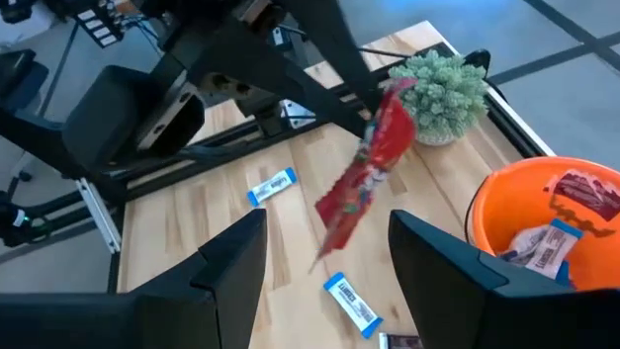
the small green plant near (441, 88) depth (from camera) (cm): 45.9
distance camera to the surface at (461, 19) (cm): 202.1
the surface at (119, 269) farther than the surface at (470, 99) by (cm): 13.0
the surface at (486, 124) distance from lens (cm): 56.2
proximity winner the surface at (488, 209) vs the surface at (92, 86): surface at (92, 86)
